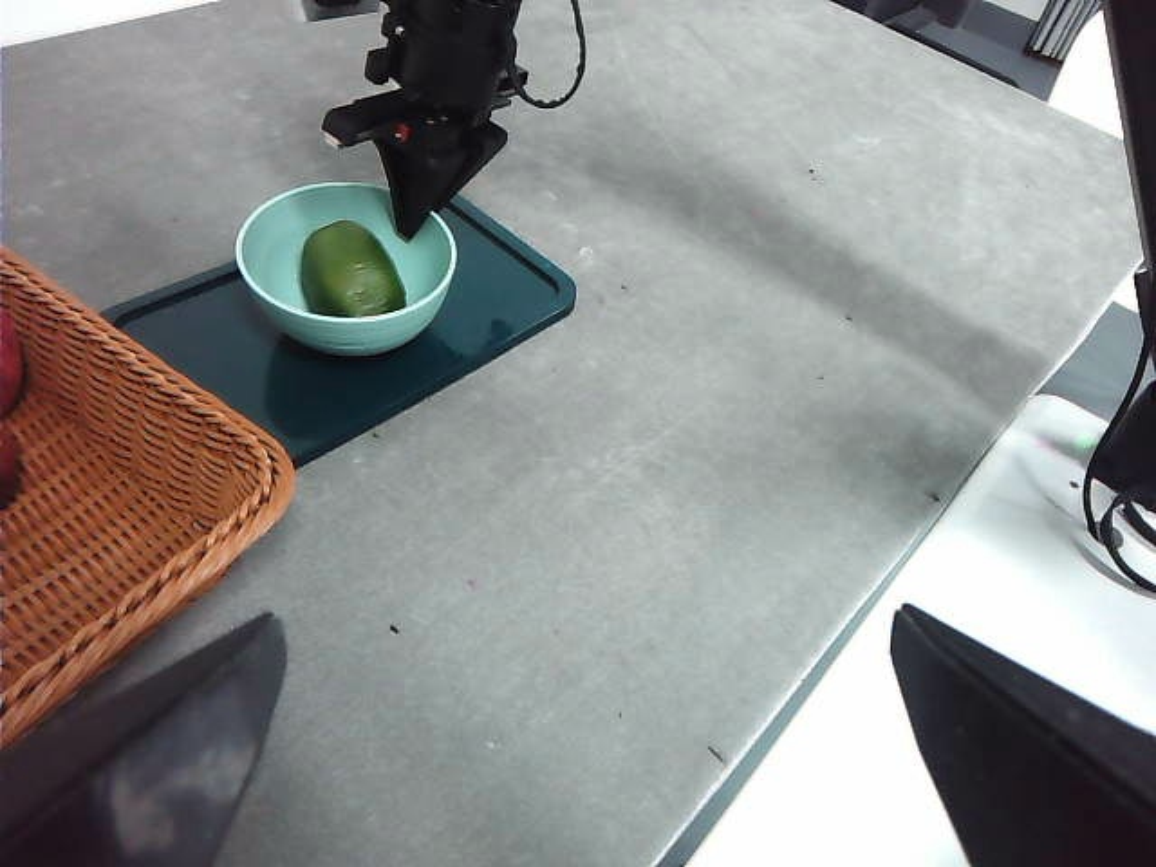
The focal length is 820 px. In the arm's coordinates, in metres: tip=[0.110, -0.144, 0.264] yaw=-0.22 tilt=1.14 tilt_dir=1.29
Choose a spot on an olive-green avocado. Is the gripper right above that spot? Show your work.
Olive-green avocado: pixel (351, 268)
Going straight down, the gripper lands: below the image
Error right in the image ≈ -0.122 m
Error up in the image ≈ 0.348 m
Image right, in the arm's axes = (cos(yaw), sin(yaw)) = (cos(-0.22), sin(-0.22)) = (0.976, -0.218)
Image up, in the arm's axes = (-sin(yaw), cos(yaw)) = (0.218, 0.976)
Move = error right × image right + error up × image up = -0.122 × (0.976, -0.218) + 0.348 × (0.218, 0.976) = (-0.043, 0.366) m
Goal = tip + move = (0.110, -0.144) + (-0.043, 0.366) = (0.067, 0.222) m
Length of the move = √((-0.043)² + 0.366²) = 0.369 m
Lined up (within 0.02 m)? 0.369 ≥ 0.02, so no
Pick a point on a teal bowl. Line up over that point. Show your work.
Teal bowl: pixel (387, 326)
Going straight down, the gripper lands: below the image
Error right in the image ≈ -0.094 m
Error up in the image ≈ 0.306 m
Image right, in the arm's axes = (cos(yaw), sin(yaw)) = (cos(-0.22), sin(-0.22)) = (0.976, -0.218)
Image up, in the arm's axes = (-sin(yaw), cos(yaw)) = (0.218, 0.976)
Move = error right × image right + error up × image up = -0.094 × (0.976, -0.218) + 0.306 × (0.218, 0.976) = (-0.025, 0.319) m
Goal = tip + move = (0.110, -0.144) + (-0.025, 0.319) = (0.085, 0.175) m
Length of the move = √((-0.025)² + 0.319²) = 0.320 m
Lined up before the move (within 0.02 m)? 0.320 ≥ 0.02, so no
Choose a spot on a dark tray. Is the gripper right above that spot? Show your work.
Dark tray: pixel (488, 307)
Going straight down, the gripper lands: below the image
Error right in the image ≈ -0.043 m
Error up in the image ≈ 0.379 m
Image right, in the arm's axes = (cos(yaw), sin(yaw)) = (cos(-0.22), sin(-0.22)) = (0.976, -0.218)
Image up, in the arm's axes = (-sin(yaw), cos(yaw)) = (0.218, 0.976)
Move = error right × image right + error up × image up = -0.043 × (0.976, -0.218) + 0.379 × (0.218, 0.976) = (0.041, 0.379) m
Goal = tip + move = (0.110, -0.144) + (0.041, 0.379) = (0.151, 0.235) m
Length of the move = √(0.041² + 0.379²) = 0.381 m
Lined up (within 0.02 m)? 0.381 ≥ 0.02, so no
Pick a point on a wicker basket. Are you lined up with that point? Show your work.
Wicker basket: pixel (107, 470)
Going straight down, the gripper lands: below the image
Error right in the image ≈ -0.225 m
Error up in the image ≈ 0.221 m
Image right, in the arm's axes = (cos(yaw), sin(yaw)) = (cos(-0.22), sin(-0.22)) = (0.976, -0.218)
Image up, in the arm's axes = (-sin(yaw), cos(yaw)) = (0.218, 0.976)
Move = error right × image right + error up × image up = -0.225 × (0.976, -0.218) + 0.221 × (0.218, 0.976) = (-0.171, 0.265) m
Goal = tip + move = (0.110, -0.144) + (-0.171, 0.265) = (-0.061, 0.121) m
Length of the move = √((-0.171)² + 0.265²) = 0.315 m
Lined up (within 0.02 m)? 0.315 ≥ 0.02, so no
